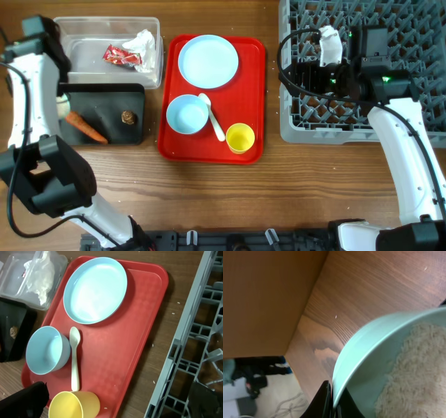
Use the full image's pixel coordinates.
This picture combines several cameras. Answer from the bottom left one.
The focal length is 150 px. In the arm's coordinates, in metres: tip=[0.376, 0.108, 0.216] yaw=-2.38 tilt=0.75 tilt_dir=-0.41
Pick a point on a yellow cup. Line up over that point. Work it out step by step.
Yellow cup: at (75, 404)
Where the gripper would land: (155, 378)
Offset right in the image: about -0.167 m
Offset up in the image: about -0.056 m
Image right, in the arm's axes = (cos(yaw), sin(yaw)) = (cos(-2.38), sin(-2.38)) = (-0.724, -0.690)
Image up, in the arm's axes = (-sin(yaw), cos(yaw)) = (0.690, -0.724)
Move = offset right * image right + offset up * image up = -0.167 * (-0.724, -0.690) + (-0.056) * (0.690, -0.724) = (0.082, 0.156) m
Goal = tip + move = (0.376, 0.108) + (0.082, 0.156) = (0.458, 0.264) m
Distance to move = sqrt(0.082^2 + 0.156^2) = 0.176 m
Lined up to begin with (within 0.02 m)? 0.176 >= 0.02, so no
